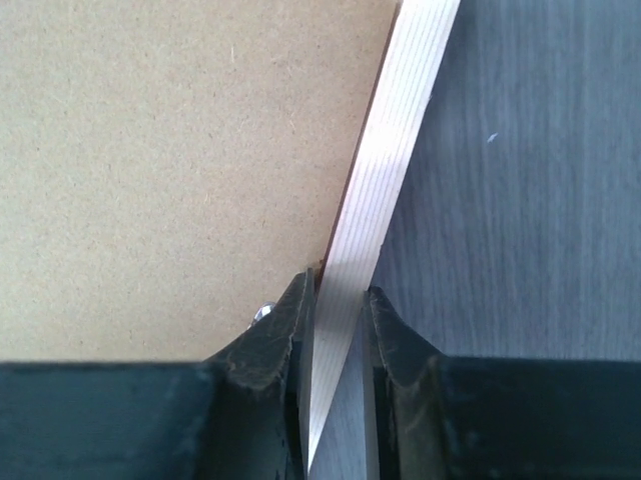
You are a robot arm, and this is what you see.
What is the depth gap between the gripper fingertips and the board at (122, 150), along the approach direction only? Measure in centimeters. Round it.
4
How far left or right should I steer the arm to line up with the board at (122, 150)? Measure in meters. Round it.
0.08 to the left
